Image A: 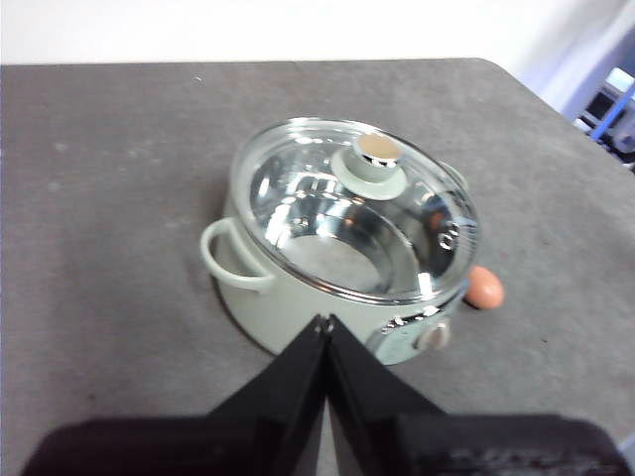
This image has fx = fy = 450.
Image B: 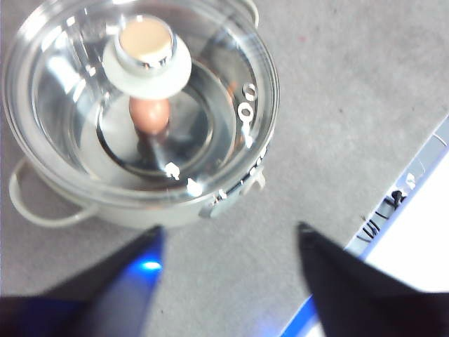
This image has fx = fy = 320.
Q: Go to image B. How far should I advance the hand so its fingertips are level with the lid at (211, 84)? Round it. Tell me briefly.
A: Approx. 29 centimetres.
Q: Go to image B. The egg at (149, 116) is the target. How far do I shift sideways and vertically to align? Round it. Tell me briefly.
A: I'd say 8 centimetres left and 1 centimetre up.
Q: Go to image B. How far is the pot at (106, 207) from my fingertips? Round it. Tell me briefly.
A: About 16 centimetres from the pot at (106, 207).
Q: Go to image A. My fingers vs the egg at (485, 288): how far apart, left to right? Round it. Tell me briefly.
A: Looks like 19 centimetres right.
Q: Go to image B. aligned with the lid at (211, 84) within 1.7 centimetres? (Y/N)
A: N
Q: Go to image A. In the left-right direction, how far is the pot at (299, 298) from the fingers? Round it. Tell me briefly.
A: Just about 2 centimetres left.
